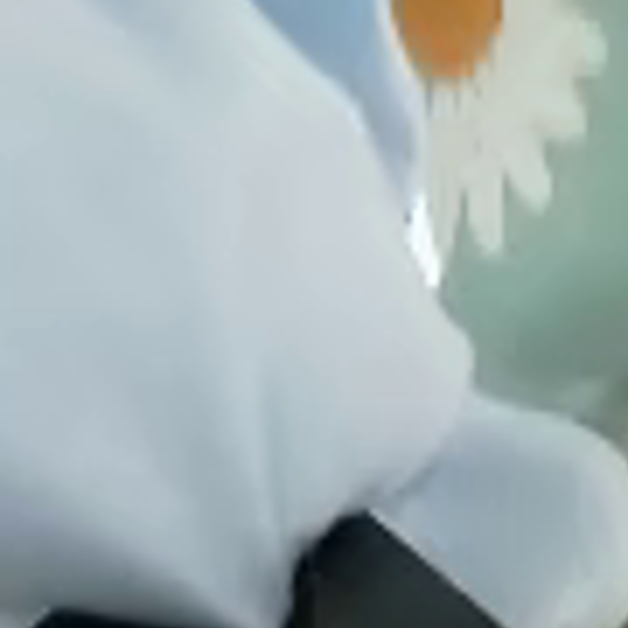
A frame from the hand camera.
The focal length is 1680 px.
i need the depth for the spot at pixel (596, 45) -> About 16.3 in.
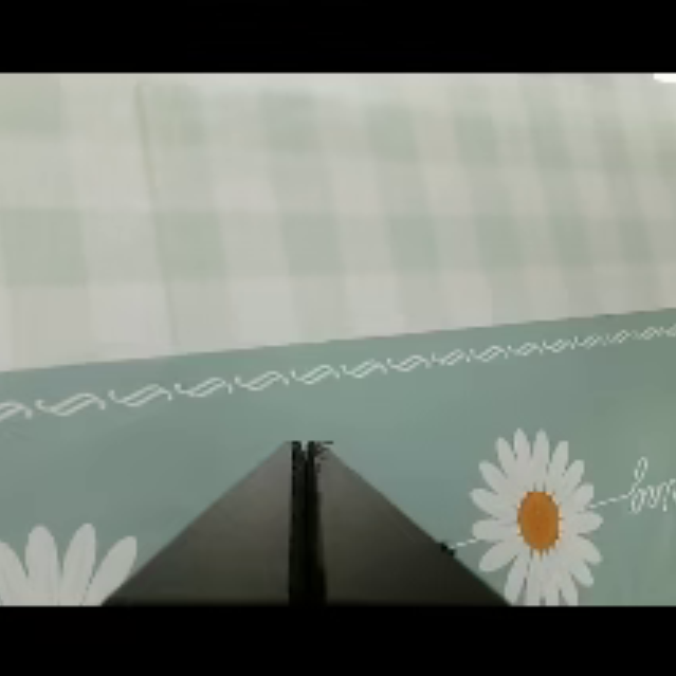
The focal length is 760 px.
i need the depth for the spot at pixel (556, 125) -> About 24.4 in.
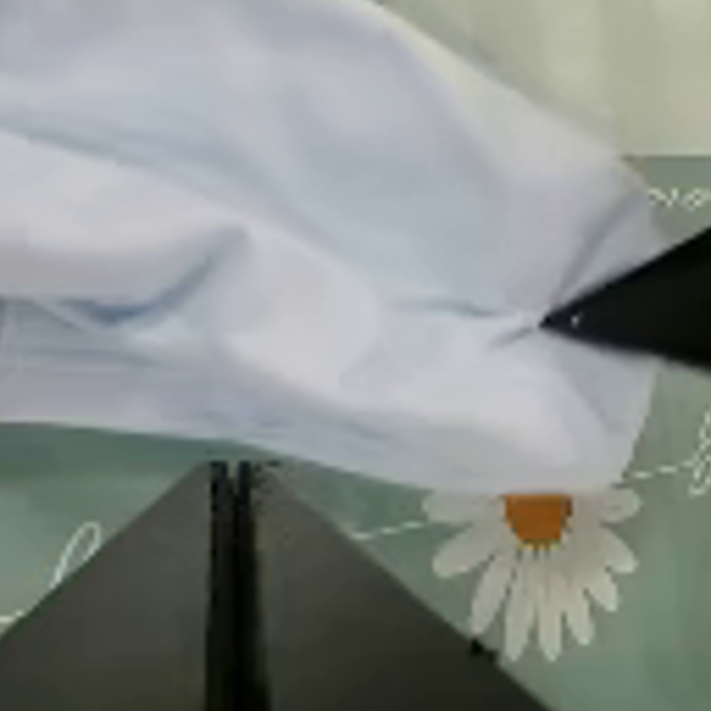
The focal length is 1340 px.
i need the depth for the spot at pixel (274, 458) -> About 17.7 in.
